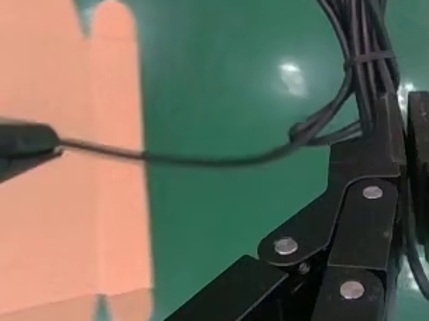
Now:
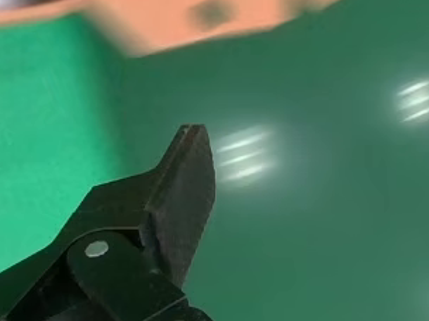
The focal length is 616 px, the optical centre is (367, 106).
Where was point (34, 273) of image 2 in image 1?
on the gripper
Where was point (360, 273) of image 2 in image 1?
out of view
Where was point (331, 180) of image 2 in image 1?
out of view
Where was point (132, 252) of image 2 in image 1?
on the gripper
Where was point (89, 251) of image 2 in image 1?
on the gripper
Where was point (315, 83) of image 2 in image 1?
out of view
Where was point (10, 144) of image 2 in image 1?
out of view
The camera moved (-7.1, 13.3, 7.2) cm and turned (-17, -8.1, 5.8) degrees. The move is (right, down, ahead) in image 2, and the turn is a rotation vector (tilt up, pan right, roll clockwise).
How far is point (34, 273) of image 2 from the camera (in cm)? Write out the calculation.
In image 1: it moves with the camera, so can't triangulate
Estimated depth ≈ 9.7 cm
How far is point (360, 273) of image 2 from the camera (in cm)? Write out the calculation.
In image 1: out of view, so can't triangulate
Estimated depth ≈ 66.5 cm
